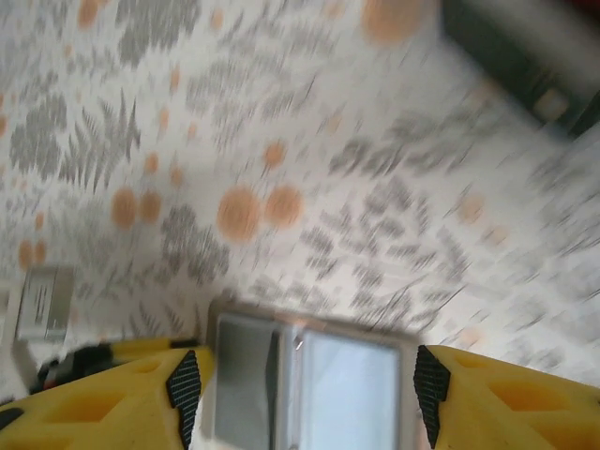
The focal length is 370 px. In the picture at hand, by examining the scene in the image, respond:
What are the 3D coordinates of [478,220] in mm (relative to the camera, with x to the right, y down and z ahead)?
(92, -2, 190)

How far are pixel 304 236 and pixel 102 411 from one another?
0.593 ft

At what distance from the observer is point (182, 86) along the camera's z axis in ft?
1.036

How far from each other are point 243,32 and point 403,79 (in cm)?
14.0

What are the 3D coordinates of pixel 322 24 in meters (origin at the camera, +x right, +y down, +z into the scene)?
(0.013, -0.134, 0.245)

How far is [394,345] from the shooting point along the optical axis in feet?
0.692

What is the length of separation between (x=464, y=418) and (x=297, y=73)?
0.235 m

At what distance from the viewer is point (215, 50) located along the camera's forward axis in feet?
0.973

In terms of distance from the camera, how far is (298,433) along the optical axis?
23.6cm

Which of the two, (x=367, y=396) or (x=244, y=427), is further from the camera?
(x=244, y=427)

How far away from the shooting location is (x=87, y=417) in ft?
0.231

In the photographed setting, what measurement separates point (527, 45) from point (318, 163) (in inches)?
5.12

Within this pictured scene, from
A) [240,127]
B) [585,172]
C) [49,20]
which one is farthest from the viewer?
[49,20]

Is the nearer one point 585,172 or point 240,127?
point 585,172

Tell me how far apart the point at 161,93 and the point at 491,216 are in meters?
0.291

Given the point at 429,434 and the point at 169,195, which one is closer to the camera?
the point at 429,434

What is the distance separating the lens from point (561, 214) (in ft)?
0.563

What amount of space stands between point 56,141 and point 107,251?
172mm

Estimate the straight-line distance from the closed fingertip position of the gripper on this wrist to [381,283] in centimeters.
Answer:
13.1

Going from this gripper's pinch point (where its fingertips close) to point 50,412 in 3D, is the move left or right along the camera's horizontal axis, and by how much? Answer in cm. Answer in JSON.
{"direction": "left", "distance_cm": 4.5}

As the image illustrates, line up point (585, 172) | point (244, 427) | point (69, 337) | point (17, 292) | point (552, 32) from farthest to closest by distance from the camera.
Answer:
point (69, 337)
point (244, 427)
point (17, 292)
point (585, 172)
point (552, 32)

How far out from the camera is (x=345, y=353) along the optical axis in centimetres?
21.6

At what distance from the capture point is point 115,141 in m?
0.366

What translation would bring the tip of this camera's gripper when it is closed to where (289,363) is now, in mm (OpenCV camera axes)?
(-10, 54, 144)

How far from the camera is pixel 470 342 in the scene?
19.0 cm

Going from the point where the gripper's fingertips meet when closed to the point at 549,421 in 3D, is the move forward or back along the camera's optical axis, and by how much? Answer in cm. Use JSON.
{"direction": "back", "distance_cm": 3.5}

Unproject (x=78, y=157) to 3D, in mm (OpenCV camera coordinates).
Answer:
(-250, -74, 404)
